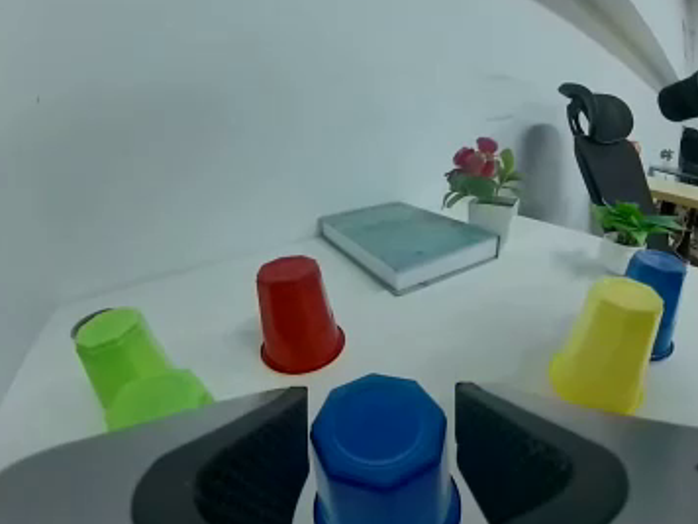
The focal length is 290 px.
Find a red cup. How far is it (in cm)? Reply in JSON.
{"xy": [302, 340], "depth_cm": 21.4}
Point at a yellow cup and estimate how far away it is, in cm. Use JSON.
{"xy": [600, 367], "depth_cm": 15.3}
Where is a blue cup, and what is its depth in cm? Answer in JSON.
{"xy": [651, 273], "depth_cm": 18.3}
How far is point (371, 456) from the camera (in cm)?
7.6
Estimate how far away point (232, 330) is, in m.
0.27
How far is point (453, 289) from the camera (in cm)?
32.6
